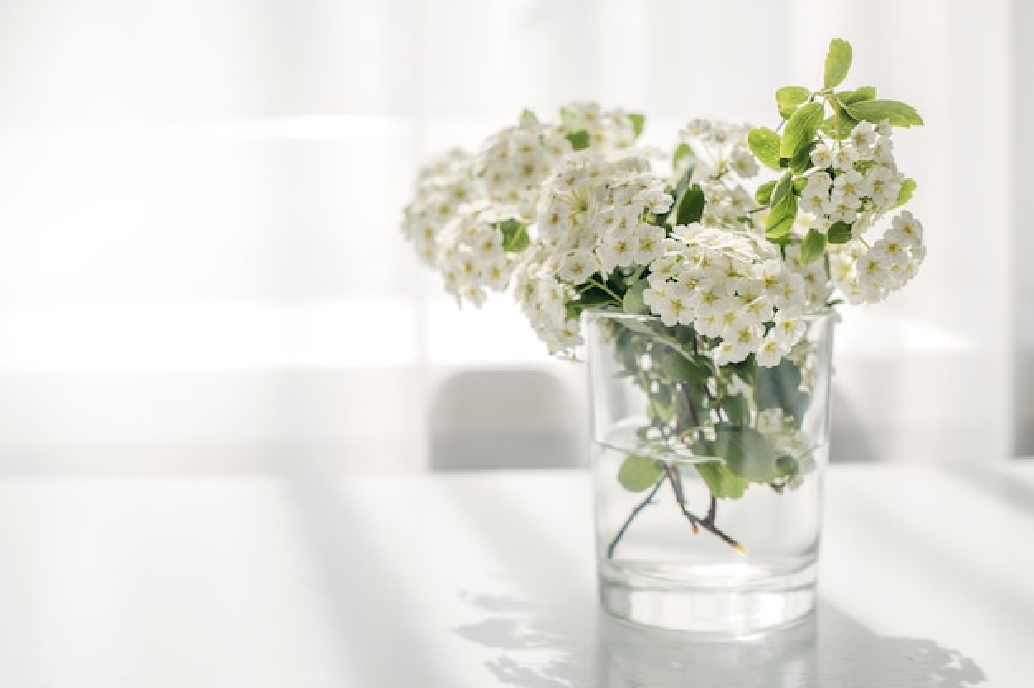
> In the real world, how wide is the clear glass vase @ 706,477 (mm)? Leave out the unit.
78
> Is the white flower cluster @ 651,228 bigger than the green leaf @ 884,113, or the other way around?
white flower cluster
> I need the actual distance from the white flower cluster @ 651,228 to the green leaf @ 884,113, not the on-screen one. Report lengths in mm. Leave out the unit.
83
> the flower bouquet @ 686,287, width
Report lengths in mm. Leave out the unit.
167
> What's the physical length of the vase rim @ 654,319 (mm)? Leave out the unit.
85
> Measure the width of the green leafy sprig @ 813,132 from the image. Report lengths in mm. Leave out the unit.
55
